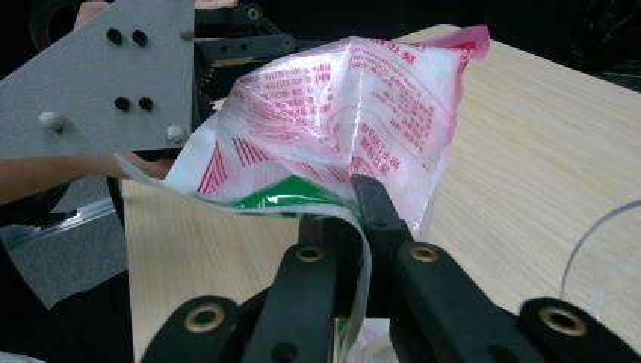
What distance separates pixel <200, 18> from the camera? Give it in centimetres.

15.9 centimeters

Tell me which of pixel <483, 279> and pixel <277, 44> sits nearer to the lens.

Pixel <277, 44>

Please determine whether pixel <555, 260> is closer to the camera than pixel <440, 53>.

No

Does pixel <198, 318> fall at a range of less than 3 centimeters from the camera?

No

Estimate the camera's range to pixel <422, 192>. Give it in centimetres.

15.0 centimeters

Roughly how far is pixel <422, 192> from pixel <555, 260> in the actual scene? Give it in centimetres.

18.6 centimeters

